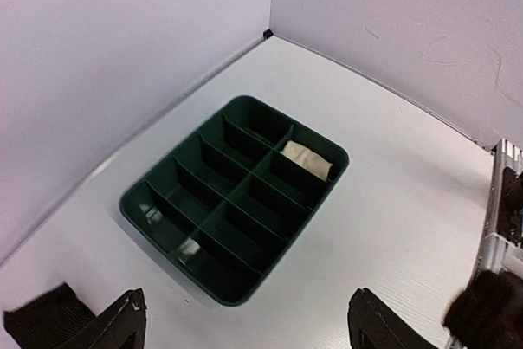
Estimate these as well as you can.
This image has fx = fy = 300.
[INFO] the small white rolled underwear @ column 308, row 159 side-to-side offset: Right: 0.103 metres.
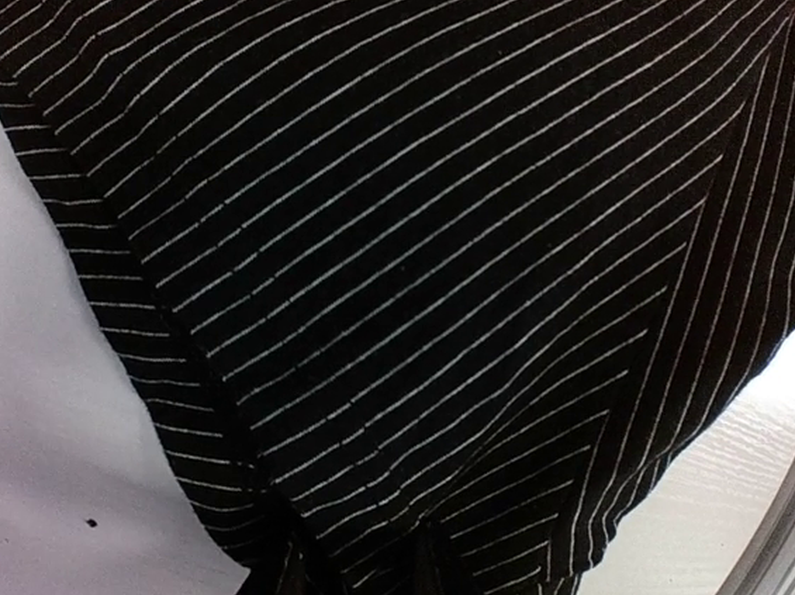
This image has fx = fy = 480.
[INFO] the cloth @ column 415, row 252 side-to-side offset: Right: 0.009 metres.
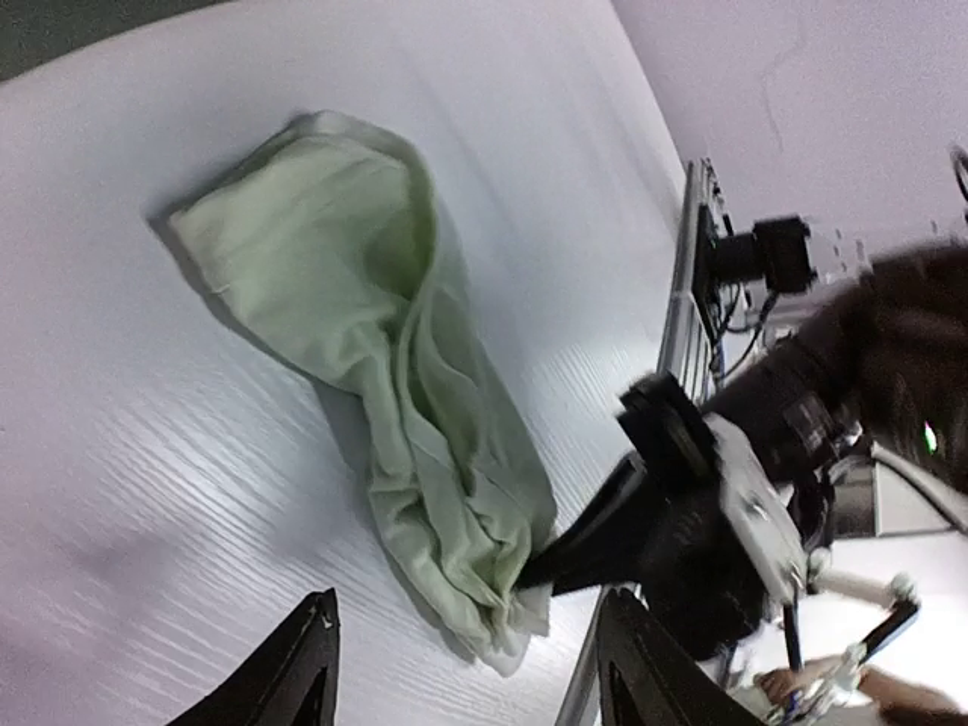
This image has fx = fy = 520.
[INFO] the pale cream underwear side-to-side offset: Left: 0.029 metres.
